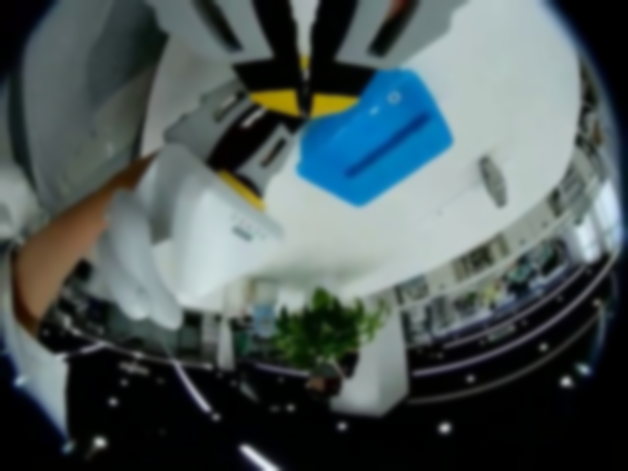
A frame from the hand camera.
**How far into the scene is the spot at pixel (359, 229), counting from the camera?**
45.8 cm

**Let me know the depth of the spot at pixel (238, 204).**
7.1 cm

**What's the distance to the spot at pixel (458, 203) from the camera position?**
40.1 cm

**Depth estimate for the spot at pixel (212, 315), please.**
534.4 cm

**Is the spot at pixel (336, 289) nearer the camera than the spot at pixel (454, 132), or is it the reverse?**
the spot at pixel (454, 132)

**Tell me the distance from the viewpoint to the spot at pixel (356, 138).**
25.4 cm

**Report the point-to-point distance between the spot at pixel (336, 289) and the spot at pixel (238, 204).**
72.6 cm

